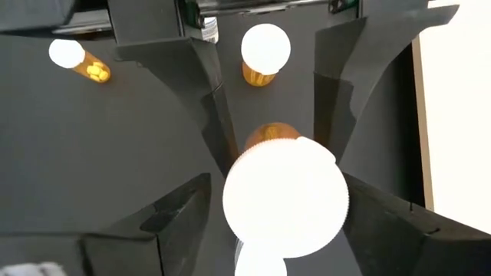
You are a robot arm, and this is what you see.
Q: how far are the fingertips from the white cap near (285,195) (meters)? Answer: About 0.019 meters.
